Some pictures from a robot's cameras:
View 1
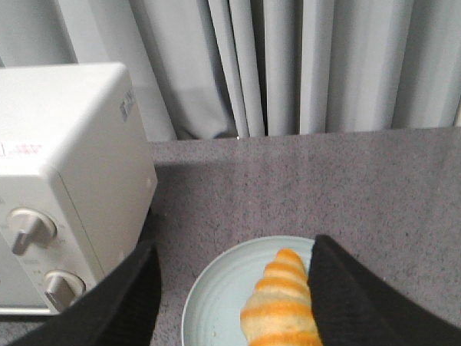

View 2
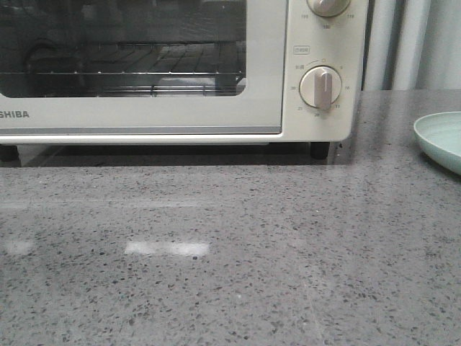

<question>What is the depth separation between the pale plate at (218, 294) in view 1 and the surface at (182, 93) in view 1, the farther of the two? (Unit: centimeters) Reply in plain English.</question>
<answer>My estimate is 25.2 cm.</answer>
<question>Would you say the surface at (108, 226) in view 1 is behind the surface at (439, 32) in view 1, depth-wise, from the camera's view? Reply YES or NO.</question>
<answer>NO</answer>
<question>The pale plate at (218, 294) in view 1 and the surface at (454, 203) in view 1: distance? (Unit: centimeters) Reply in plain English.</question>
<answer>I'd say 32.5 cm.</answer>
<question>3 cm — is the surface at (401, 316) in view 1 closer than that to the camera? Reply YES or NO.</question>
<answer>NO</answer>
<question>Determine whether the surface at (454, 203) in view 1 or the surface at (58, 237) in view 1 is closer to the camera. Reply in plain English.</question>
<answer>Should be the surface at (58, 237) in view 1.</answer>
